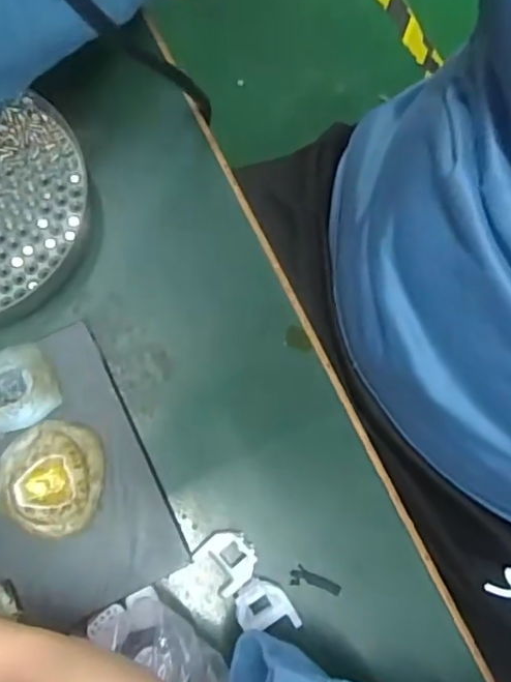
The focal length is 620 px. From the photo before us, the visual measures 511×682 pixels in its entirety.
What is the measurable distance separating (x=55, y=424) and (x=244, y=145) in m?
1.024

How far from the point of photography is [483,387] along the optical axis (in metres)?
0.348

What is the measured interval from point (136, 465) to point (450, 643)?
0.149 metres

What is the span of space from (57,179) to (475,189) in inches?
8.00

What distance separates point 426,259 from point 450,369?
6.4 cm

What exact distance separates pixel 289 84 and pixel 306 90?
0.052 m

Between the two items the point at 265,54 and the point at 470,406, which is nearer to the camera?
the point at 470,406

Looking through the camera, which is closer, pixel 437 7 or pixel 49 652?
pixel 49 652

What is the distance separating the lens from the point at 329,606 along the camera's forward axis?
258 millimetres

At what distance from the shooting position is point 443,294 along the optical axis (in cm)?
34.8

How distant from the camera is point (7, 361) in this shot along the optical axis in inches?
9.14

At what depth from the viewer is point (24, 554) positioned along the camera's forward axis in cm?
22.3

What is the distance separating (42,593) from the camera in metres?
0.222

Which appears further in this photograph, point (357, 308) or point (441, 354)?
point (357, 308)

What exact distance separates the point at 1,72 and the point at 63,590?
19.9cm

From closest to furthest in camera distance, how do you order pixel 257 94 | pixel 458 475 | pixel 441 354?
pixel 441 354
pixel 458 475
pixel 257 94

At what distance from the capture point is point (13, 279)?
0.253 meters

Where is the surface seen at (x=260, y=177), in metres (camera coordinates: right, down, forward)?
(0.003, -0.126, 0.474)

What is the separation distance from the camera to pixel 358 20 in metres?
1.239

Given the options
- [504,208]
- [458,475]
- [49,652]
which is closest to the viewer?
[49,652]

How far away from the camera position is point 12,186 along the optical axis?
0.858 feet

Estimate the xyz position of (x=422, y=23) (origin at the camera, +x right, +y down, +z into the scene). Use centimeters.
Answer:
(31.9, -61.5, 121.5)

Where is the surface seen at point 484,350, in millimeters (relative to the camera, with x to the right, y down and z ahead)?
(119, 4, 337)
